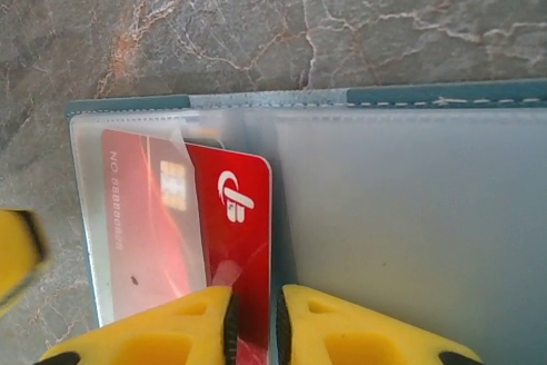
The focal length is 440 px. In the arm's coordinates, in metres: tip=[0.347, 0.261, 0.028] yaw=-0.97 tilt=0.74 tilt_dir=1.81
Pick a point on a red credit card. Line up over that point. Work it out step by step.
Red credit card: at (244, 223)
Spot straight below the gripper: (258, 304)
Gap right in the image: about -0.001 m
Gap up in the image: about 0.019 m
Image right, in the arm's axes = (cos(yaw), sin(yaw)) = (cos(-0.97), sin(-0.97)) = (0.565, -0.825)
Image up, in the arm's axes = (-sin(yaw), cos(yaw)) = (0.825, 0.565)
Move = gap right * image right + gap up * image up = -0.001 * (0.565, -0.825) + 0.019 * (0.825, 0.565) = (0.015, 0.012) m
New position = tip + move = (0.347, 0.261) + (0.015, 0.012) = (0.362, 0.273) m
Length of the move = sqrt(0.015^2 + 0.012^2) = 0.019 m
Lined up before the move (within 0.02 m)? 0.019 < 0.02, so yes
